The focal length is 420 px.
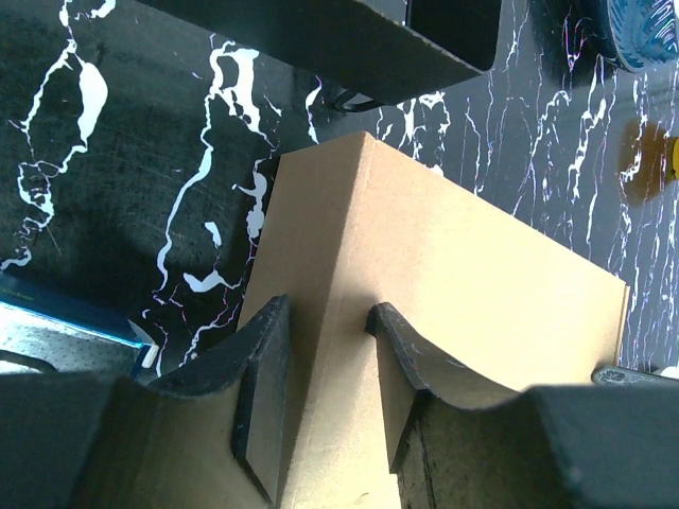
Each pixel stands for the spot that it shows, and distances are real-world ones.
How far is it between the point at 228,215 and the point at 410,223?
0.250 feet

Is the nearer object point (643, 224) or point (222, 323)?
point (222, 323)

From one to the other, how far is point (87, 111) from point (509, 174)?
26.5 cm

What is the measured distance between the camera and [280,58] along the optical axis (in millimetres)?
155

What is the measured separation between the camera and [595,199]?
1.290 feet

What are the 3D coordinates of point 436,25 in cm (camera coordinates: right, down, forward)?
(4.3, -10.4, 18.3)

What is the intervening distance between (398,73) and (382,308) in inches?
3.50

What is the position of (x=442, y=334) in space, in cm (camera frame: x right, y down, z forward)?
(4.5, 3.4, 18.3)

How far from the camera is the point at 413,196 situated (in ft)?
0.543

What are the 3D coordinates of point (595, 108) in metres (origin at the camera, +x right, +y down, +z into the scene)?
(0.239, -0.140, 0.383)

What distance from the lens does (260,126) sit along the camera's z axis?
182 millimetres

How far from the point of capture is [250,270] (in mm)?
183

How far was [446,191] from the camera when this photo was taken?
178 mm

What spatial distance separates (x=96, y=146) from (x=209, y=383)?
109mm

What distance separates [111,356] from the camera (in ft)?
0.383

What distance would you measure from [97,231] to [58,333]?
0.163ft

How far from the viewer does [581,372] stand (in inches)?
10.70

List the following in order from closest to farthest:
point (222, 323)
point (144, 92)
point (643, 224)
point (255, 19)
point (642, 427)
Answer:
point (642, 427)
point (255, 19)
point (144, 92)
point (222, 323)
point (643, 224)

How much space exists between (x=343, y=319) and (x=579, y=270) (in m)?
0.185

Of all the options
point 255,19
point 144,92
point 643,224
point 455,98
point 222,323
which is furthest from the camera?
point 643,224

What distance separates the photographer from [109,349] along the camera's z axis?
0.116 metres

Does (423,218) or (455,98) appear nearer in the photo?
(423,218)
